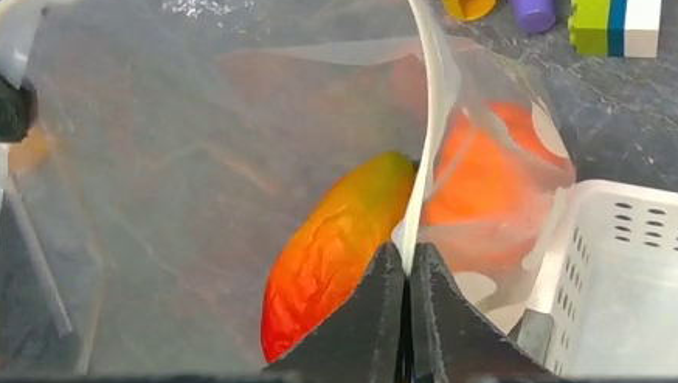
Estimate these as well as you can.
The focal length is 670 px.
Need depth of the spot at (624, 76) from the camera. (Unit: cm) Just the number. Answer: 39.2
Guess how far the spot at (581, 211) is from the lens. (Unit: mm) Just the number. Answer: 296
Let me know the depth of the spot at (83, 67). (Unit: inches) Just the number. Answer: 7.6
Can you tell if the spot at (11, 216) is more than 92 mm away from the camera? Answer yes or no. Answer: yes
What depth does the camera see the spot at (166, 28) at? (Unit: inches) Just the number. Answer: 7.5
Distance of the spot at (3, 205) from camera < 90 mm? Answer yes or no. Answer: no
